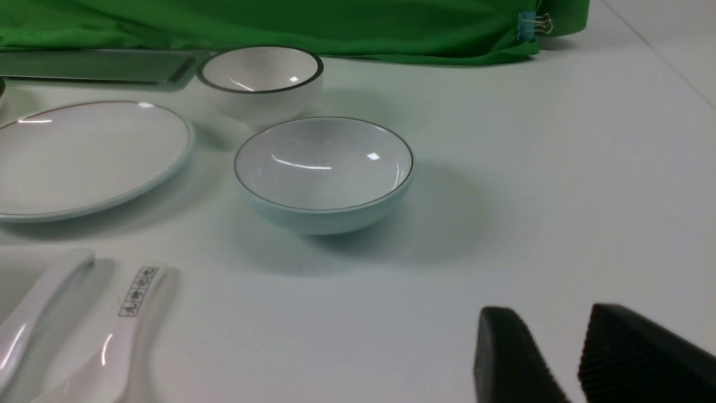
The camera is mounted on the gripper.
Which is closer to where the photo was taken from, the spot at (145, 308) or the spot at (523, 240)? The spot at (145, 308)
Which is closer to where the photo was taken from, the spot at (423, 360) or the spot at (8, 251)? The spot at (423, 360)
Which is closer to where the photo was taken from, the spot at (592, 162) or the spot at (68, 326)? The spot at (68, 326)
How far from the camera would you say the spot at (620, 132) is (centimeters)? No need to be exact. Approximately 49 cm
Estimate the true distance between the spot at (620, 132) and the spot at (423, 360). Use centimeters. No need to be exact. Approximately 34 cm
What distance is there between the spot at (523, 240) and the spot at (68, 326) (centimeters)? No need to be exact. Approximately 29 cm
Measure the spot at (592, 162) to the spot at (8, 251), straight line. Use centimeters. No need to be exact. Approximately 45 cm
